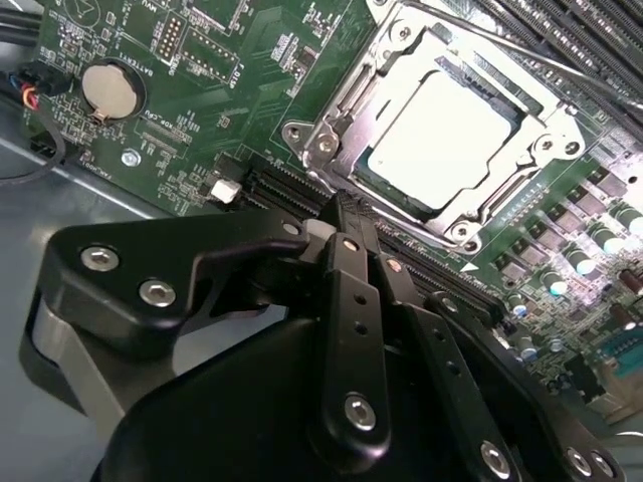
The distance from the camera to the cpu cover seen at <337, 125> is 15 cm.
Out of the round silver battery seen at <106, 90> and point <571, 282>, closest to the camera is the round silver battery seen at <106, 90>.
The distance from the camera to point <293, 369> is 7 cm.
